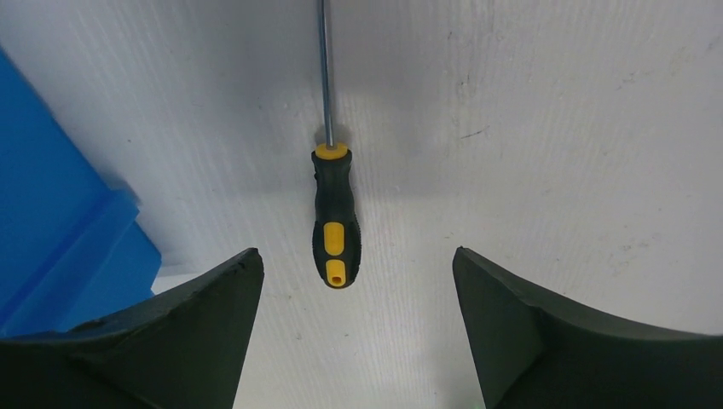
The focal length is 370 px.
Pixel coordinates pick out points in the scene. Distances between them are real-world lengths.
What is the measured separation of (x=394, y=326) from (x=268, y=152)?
163 mm

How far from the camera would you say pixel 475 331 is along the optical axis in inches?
4.78

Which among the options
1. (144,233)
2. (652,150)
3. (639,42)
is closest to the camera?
(639,42)

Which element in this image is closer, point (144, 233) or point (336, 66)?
point (336, 66)

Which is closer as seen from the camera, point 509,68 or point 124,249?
point 509,68

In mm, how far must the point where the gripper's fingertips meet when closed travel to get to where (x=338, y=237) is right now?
33

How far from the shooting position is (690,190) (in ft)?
0.635

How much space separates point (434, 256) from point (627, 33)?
14.1cm

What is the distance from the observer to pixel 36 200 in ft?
0.478

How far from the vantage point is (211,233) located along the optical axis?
20.8 centimetres

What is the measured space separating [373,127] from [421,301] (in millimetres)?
135

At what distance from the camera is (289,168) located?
0.595 ft

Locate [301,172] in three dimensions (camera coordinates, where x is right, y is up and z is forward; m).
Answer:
(-0.030, 0.018, 0.183)

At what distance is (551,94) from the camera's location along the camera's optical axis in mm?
159

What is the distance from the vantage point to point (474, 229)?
209 mm

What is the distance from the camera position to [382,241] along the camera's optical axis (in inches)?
8.43

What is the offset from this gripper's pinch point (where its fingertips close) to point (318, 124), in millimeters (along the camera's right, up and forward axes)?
(-18, 56, 18)

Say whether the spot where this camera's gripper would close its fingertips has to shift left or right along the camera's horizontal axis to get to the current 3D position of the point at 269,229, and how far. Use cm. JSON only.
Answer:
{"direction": "left", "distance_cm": 5.0}

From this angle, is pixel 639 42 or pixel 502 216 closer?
pixel 639 42

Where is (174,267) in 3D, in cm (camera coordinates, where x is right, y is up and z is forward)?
(-11.5, -3.6, 22.4)

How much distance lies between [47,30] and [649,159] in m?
0.272

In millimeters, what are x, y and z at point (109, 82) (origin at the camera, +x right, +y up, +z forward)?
(-106, 54, 152)

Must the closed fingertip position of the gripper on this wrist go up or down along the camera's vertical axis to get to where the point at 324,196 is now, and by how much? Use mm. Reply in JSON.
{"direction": "up", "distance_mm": 24}

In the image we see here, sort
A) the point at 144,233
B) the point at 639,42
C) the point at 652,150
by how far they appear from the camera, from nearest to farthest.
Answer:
the point at 639,42 < the point at 652,150 < the point at 144,233

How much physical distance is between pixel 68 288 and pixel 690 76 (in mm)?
274

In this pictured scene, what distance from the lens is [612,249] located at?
22.0 cm

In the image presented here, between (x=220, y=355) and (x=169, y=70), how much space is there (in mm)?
116
